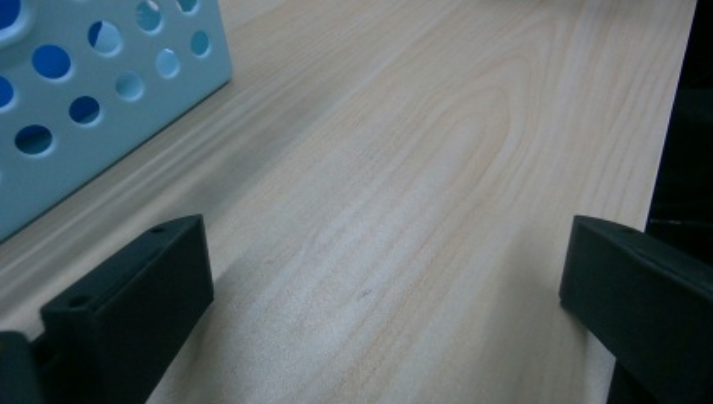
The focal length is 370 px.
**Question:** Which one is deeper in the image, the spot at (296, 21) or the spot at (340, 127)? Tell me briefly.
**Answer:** the spot at (296, 21)

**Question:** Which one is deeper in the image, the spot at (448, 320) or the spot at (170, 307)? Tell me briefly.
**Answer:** the spot at (448, 320)

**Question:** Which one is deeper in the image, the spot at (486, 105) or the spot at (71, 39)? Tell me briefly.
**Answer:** the spot at (486, 105)

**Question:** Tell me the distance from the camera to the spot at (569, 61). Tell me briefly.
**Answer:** Maybe 16.7 cm.

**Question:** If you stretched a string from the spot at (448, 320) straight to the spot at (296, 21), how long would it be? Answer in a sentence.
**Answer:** The distance is about 16.6 cm.

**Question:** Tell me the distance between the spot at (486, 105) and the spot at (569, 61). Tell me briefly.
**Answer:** Best guess: 5.6 cm.

